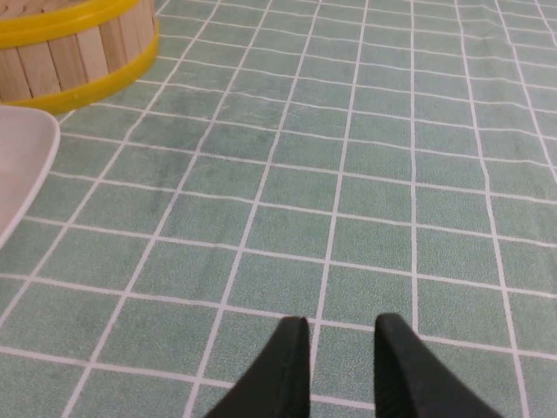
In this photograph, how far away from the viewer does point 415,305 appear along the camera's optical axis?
26.8cm

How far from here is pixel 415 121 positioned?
1.304ft

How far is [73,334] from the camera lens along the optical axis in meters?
0.254

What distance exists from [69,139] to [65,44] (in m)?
0.063

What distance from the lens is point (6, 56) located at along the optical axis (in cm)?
35.0

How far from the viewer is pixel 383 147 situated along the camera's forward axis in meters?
0.371

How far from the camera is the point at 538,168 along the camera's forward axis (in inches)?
14.02

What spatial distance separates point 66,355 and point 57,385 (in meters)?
0.015

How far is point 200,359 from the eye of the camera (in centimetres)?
24.5

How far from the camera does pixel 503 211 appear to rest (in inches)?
12.71

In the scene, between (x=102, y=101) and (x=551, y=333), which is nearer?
(x=551, y=333)

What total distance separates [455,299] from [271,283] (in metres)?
0.097

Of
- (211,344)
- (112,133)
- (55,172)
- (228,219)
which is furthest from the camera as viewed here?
(112,133)

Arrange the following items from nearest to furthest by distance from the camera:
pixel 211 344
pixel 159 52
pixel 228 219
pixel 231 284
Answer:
pixel 211 344, pixel 231 284, pixel 228 219, pixel 159 52

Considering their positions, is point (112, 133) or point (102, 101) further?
point (102, 101)

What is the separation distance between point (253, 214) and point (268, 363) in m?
0.226

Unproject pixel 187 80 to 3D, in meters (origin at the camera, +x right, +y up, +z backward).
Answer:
(-0.072, 0.103, -0.432)

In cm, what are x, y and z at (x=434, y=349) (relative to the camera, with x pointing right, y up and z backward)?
(7.5, -6.8, -24.8)

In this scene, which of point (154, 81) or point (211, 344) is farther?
point (154, 81)

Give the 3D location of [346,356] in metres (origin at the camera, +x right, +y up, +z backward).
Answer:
(0.032, -0.069, -0.245)

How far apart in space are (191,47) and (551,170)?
1.029 feet

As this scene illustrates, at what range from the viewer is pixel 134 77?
42.5cm

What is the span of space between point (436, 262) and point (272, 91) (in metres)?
0.205
